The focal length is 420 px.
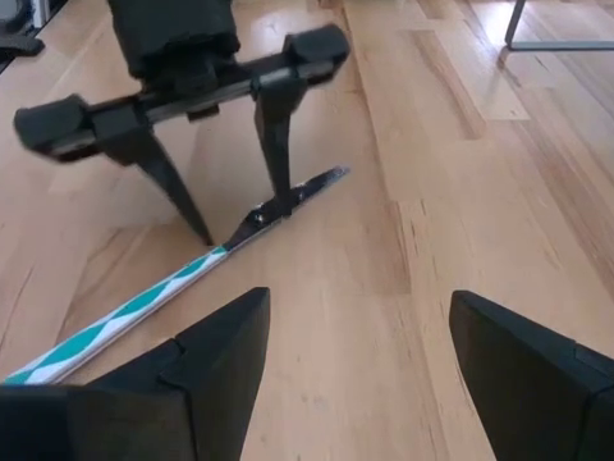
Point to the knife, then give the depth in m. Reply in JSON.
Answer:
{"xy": [168, 297], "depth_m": 0.229}

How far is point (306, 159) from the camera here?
12.12 inches

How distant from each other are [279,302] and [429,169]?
151mm

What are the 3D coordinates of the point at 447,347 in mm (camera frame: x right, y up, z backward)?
(71, -59, -205)

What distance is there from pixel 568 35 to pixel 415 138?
11.07 inches

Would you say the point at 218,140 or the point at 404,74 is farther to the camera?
the point at 404,74

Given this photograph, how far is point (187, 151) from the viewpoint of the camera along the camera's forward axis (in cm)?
31.6

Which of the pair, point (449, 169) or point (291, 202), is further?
point (449, 169)

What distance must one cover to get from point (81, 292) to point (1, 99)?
0.245 metres

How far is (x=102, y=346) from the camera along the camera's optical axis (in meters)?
0.212

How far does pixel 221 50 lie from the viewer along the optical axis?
24.2 cm

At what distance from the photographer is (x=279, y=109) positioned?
0.854ft

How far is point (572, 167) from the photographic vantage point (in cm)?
29.7

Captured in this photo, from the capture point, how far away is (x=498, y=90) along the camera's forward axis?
1.212 feet

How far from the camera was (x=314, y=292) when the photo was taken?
23.0 cm

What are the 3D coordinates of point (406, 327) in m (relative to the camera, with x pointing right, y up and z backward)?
(0.052, -0.050, -0.214)

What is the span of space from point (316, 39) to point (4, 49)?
34.8 centimetres

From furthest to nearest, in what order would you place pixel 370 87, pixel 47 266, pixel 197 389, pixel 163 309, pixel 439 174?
pixel 370 87 → pixel 439 174 → pixel 47 266 → pixel 163 309 → pixel 197 389
